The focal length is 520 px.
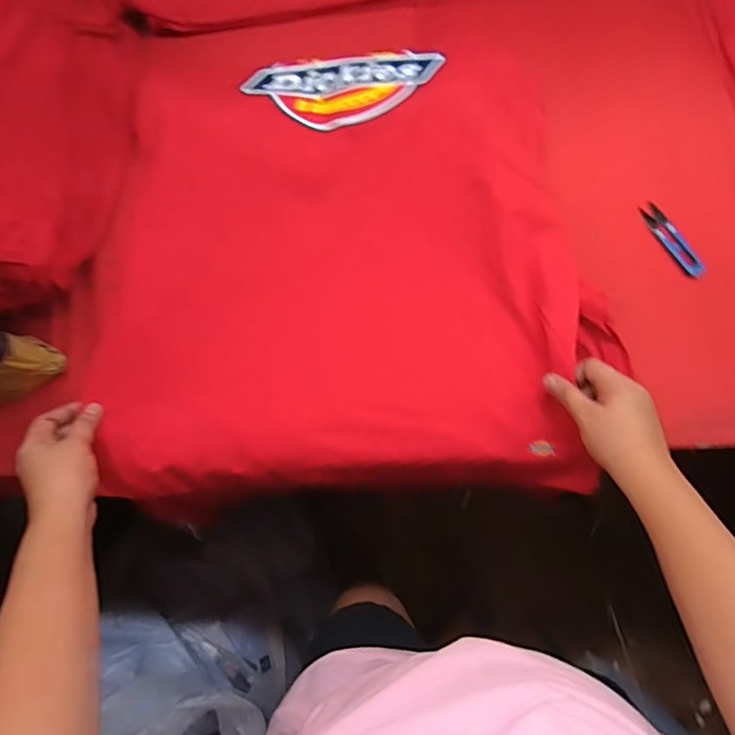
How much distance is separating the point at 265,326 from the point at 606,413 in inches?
15.02

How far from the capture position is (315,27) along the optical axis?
0.702 meters

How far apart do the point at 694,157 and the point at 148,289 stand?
2.198ft

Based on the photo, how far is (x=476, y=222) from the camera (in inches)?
23.48

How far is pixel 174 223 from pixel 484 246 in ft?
1.161

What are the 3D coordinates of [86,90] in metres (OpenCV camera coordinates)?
(-0.334, -0.329, 0.613)

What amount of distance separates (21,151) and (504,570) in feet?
4.397

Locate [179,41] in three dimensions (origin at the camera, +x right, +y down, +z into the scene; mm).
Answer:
(-256, -445, 703)

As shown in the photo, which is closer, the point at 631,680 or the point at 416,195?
the point at 416,195

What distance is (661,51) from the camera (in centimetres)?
66.2

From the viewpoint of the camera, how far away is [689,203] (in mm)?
620

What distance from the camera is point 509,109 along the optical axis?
24.03 inches

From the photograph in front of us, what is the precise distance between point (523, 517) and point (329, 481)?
0.959m

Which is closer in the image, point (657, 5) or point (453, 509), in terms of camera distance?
point (657, 5)

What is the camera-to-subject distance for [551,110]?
62.7 centimetres

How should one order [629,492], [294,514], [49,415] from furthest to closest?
[294,514] > [49,415] > [629,492]

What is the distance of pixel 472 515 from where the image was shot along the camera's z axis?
1396mm

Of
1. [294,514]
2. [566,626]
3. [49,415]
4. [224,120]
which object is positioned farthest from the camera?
[566,626]

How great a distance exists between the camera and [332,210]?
628 mm

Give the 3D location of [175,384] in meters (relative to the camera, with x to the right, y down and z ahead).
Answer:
(-0.211, 0.019, 0.571)

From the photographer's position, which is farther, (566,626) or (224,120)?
(566,626)

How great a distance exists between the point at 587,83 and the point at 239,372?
56.3 centimetres

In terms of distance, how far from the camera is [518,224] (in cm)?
58.7
